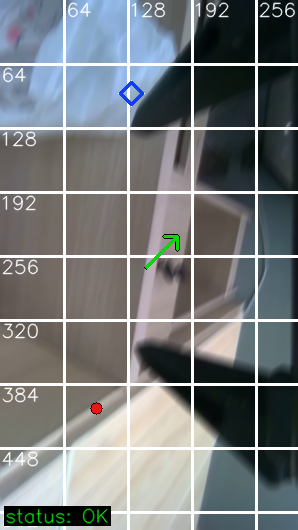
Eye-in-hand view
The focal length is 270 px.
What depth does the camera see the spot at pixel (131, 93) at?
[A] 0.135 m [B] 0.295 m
[B]
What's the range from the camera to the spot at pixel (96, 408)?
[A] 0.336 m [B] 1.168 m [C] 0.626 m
[A]
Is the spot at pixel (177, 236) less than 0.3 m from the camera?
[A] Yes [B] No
[B]
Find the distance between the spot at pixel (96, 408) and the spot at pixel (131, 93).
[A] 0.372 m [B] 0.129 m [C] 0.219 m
[A]
